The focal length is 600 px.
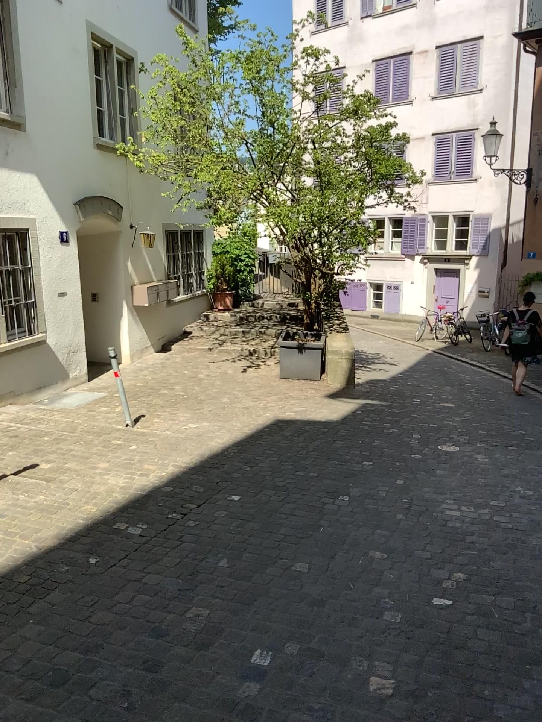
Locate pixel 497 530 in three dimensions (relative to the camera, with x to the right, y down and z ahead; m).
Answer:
(1.39, 1.06, 3.72)

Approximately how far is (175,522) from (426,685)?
1984 mm

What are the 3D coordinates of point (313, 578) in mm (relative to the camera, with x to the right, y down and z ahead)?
(212, 1129, 3092)

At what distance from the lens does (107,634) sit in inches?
102

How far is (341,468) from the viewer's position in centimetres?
495

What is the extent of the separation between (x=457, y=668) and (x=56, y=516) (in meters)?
2.62

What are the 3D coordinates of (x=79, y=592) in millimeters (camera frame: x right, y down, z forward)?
(-946, 1144, 2945)

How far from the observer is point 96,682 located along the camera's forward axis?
7.45 ft

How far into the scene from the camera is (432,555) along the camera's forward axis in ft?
11.1

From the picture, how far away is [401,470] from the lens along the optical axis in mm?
4887

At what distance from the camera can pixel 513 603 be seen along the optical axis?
286cm

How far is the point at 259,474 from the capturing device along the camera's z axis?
15.8ft

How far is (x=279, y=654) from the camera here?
245 centimetres

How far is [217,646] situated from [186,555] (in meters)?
0.88

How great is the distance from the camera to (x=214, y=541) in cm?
354
